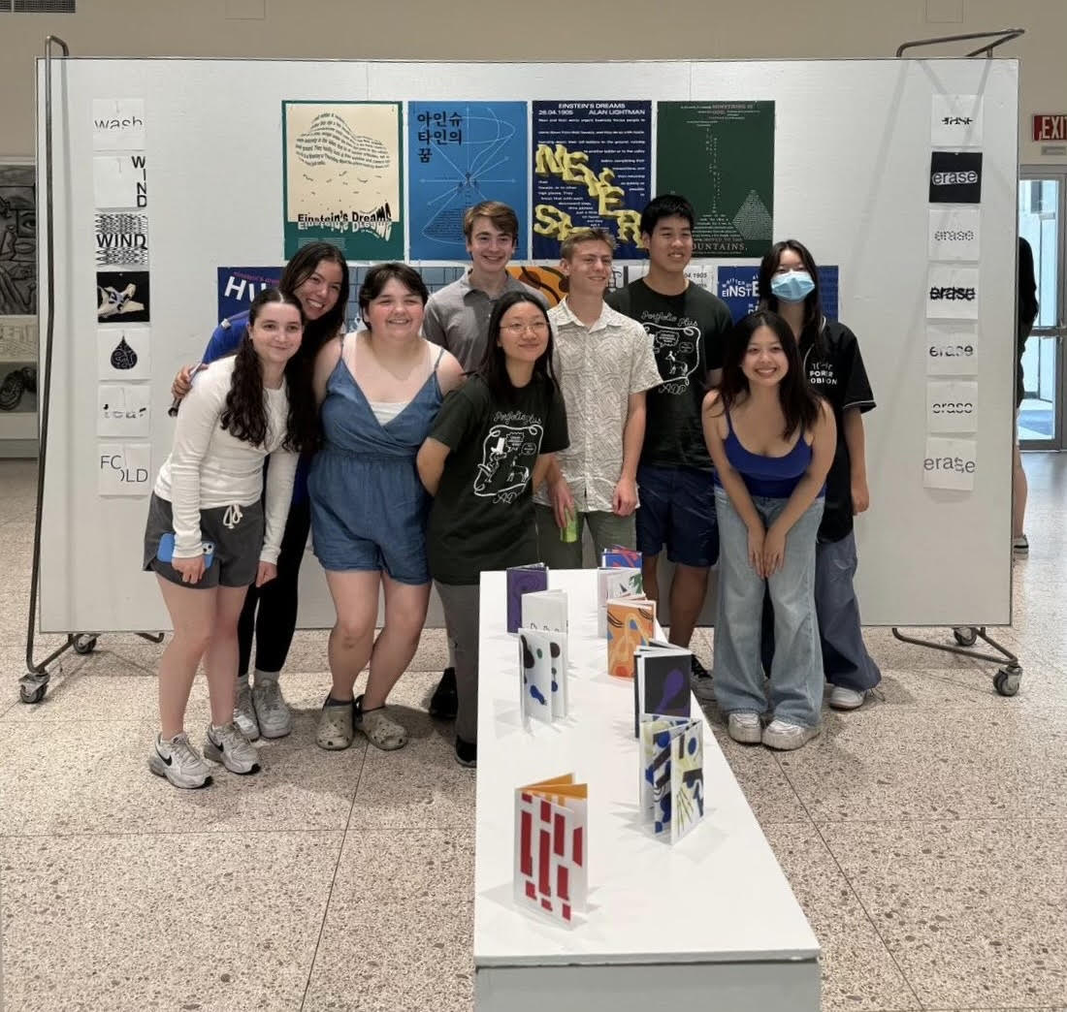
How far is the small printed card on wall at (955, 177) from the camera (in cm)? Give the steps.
Edge pixels: (929, 177), (982, 177)
Actual span ≈ 19.1 cm
Span in pixels = 982 - 929 = 53 px
Focal length ≈ 1200 px
Depth = focal length · actual span / span in pixels = 1200 · 19.1 / 53 = 432.5 cm
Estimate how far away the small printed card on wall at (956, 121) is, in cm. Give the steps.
Edge pixels: (956, 95), (957, 148)
Actual span ≈ 19.3 cm
Span in pixels = √((957 - 956)² + (148 - 95)²) = 53 px
Depth = focal length · actual span / span in pixels = 1200 · 19.3 / 53 = 437.0 cm
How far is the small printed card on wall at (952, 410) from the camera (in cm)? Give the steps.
Edge pixels: (952, 381), (952, 434)
Actual span ≈ 19.6 cm
Span in pixels = 434 - 381 = 53 px
Depth = focal length · actual span / span in pixels = 1200 · 19.6 / 53 = 443.8 cm
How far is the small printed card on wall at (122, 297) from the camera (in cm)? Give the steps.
Edge pixels: (96, 297), (149, 297)
Actual span ≈ 19.0 cm
Span in pixels = 149 - 96 = 53 px
Depth = focal length · actual span / span in pixels = 1200 · 19.0 / 53 = 430.2 cm
